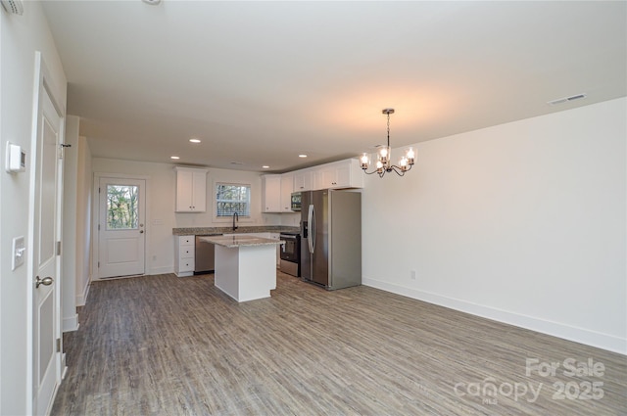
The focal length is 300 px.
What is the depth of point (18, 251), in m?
1.368
